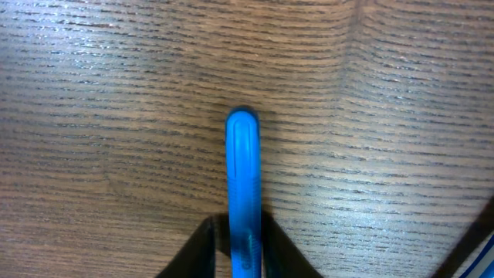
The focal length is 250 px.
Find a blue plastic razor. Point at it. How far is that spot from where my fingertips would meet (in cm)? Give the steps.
Where the fingertips would meet: at (244, 230), depth ≈ 9.5 cm
Blue plastic razor: at (242, 144), depth ≈ 7.7 cm
Forward = object depth − fingertip depth = 7.7 − 9.5 = -1.8 cm
Right of the fingertips ≈ 0.0 cm
Down from the fingertips ≈ -3.3 cm
Distance = √(forward² + right² + down²) = √((-1.8)² + 0.0² + (-3.3)²) = 3.8 cm
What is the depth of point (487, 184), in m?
0.09
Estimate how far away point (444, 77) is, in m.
0.07
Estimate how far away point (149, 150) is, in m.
0.09
